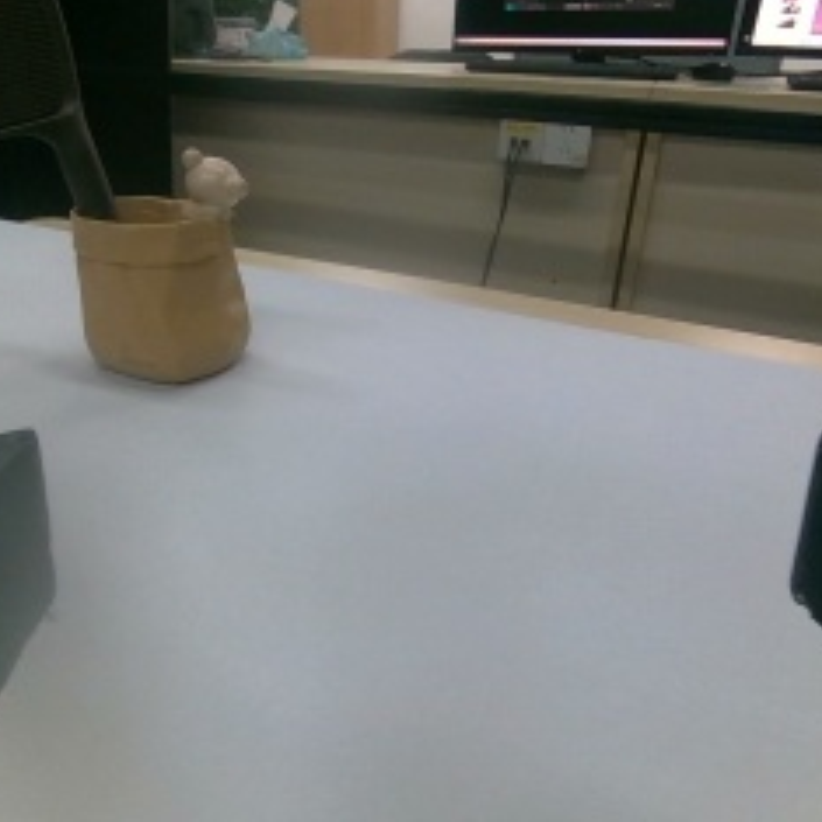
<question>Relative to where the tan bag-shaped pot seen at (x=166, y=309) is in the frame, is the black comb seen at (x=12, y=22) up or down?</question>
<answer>up</answer>
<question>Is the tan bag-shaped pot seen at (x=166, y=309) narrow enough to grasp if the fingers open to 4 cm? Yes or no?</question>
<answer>no</answer>
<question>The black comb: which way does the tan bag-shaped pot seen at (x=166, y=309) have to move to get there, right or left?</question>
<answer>left</answer>
